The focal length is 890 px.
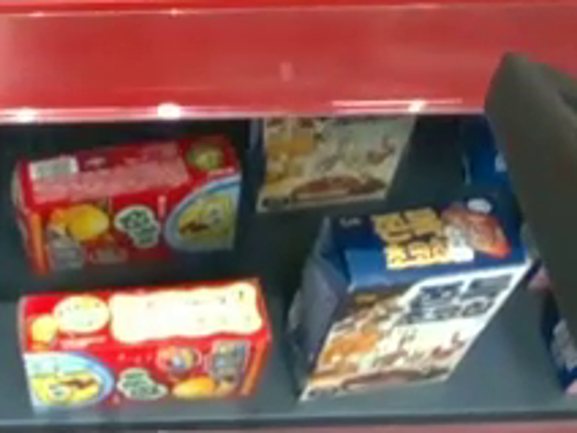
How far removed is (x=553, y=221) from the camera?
12.2 cm

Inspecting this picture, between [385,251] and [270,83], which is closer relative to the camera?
[270,83]

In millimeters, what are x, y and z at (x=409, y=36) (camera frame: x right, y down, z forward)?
(36, -55, 287)

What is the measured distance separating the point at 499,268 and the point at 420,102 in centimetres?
26.6

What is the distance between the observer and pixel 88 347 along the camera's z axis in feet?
1.801

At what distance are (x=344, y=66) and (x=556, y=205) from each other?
6.81 inches

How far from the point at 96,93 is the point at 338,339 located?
336mm

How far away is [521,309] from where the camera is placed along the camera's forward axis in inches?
27.62

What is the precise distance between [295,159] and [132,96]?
40.2 cm

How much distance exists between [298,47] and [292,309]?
0.360 metres

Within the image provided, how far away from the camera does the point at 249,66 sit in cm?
28.1

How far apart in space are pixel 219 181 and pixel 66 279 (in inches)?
5.74

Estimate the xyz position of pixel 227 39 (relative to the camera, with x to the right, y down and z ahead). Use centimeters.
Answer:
(-1.8, -5.4, 27.4)

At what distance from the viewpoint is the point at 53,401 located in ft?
1.923

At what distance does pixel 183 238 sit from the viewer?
2.203ft

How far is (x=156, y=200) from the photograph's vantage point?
24.96 inches

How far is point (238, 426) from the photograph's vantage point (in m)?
0.626

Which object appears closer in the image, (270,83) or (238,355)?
(270,83)

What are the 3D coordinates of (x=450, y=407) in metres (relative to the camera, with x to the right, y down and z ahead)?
(0.102, 0.125, 0.655)

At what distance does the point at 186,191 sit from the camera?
0.633 metres
